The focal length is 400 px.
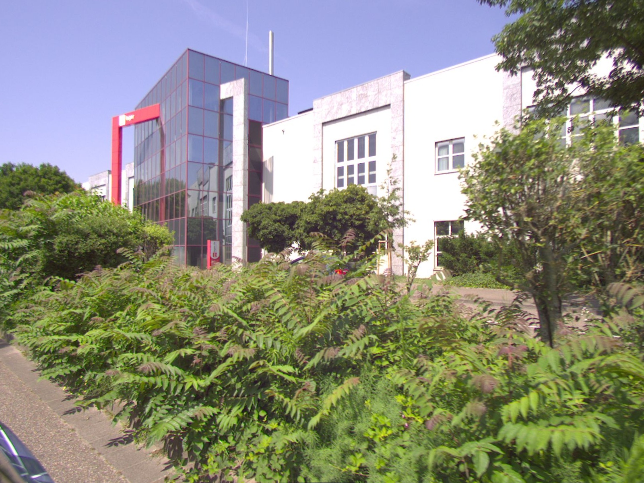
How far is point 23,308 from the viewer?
6413mm

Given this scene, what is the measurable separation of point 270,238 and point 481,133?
2296 cm

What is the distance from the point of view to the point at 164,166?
125 feet

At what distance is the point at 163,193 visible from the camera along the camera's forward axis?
37875 millimetres

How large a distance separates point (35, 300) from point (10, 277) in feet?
3.26

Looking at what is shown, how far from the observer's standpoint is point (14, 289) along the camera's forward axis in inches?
273

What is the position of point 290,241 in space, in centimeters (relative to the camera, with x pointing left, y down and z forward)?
(203, 2, 2625)

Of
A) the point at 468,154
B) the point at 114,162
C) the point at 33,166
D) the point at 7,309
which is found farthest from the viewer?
the point at 33,166

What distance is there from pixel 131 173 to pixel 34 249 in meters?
55.2

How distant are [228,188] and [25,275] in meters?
29.3

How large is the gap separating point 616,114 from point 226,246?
3413 centimetres

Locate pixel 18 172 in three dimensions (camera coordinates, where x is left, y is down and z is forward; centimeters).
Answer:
(3816, -842, 5083)

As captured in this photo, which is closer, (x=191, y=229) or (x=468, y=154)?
(x=468, y=154)

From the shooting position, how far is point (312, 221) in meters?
21.7

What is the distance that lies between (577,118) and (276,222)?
2359 cm

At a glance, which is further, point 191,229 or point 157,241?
point 191,229

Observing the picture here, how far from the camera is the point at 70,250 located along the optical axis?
6.80 metres

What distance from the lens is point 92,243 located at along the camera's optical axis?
7.00 meters

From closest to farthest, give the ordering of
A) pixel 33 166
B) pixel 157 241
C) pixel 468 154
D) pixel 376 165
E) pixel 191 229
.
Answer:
pixel 157 241 → pixel 468 154 → pixel 376 165 → pixel 191 229 → pixel 33 166

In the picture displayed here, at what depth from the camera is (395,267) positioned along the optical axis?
3430 millimetres

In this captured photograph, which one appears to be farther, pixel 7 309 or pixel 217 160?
pixel 217 160

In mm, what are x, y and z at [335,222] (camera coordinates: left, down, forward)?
(-713, -983, 21631)

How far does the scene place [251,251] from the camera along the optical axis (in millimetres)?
36722
